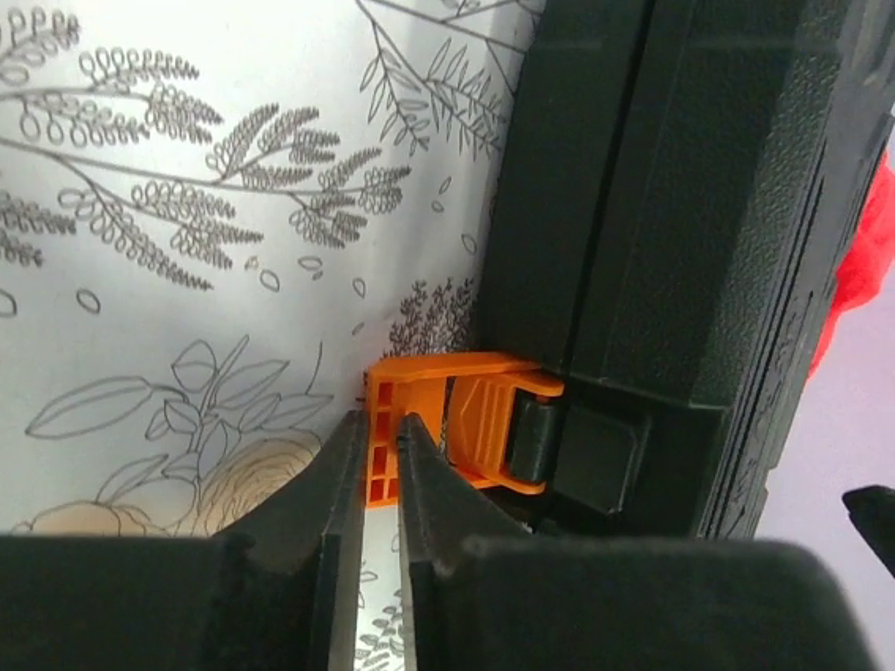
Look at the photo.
1. If we cropped this photo down to only its left half, would the part of the black tool case located at (700, 128) still be in it?
no
2. Would pulling the black tool case located at (700, 128) to the left bring it closer to the centre of the photo?
yes
